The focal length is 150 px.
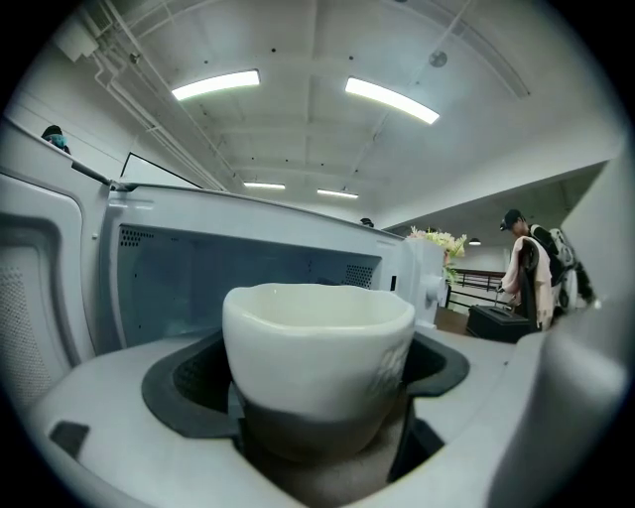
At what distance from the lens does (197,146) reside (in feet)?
8.386

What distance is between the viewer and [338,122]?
8.376ft

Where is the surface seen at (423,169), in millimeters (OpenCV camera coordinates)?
(2559, -2058, 2895)

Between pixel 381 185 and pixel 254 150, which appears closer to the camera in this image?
pixel 254 150

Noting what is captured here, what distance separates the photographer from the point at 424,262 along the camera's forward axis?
190mm

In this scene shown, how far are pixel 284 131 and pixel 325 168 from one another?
1767 millimetres

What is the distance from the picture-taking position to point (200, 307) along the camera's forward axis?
278mm

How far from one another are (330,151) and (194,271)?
4330 millimetres

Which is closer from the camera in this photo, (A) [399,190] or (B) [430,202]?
(B) [430,202]

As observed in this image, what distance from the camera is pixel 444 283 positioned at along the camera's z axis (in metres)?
0.194

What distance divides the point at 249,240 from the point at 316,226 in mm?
62

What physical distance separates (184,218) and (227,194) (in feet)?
0.128

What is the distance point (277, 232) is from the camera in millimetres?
126

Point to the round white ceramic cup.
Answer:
(317, 336)

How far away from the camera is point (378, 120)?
2310 millimetres

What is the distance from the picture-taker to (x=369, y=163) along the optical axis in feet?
12.191

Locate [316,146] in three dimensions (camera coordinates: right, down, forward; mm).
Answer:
(-35, -2798, 3395)

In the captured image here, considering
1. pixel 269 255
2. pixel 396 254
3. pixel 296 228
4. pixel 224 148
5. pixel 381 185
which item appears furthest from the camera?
pixel 381 185
